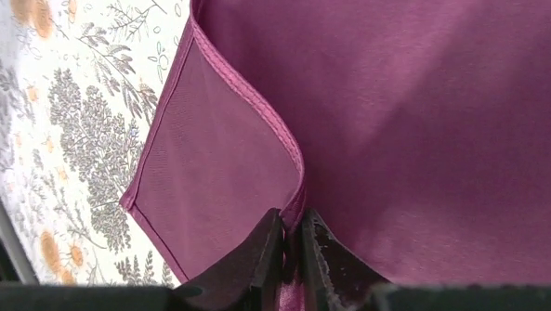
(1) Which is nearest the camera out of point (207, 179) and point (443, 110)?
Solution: Point (443, 110).
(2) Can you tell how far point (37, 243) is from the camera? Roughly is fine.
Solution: 390 mm.
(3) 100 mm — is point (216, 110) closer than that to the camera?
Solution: No.
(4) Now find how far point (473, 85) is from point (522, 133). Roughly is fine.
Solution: 20 mm.
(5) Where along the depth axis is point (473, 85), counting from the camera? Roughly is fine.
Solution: 119 mm.
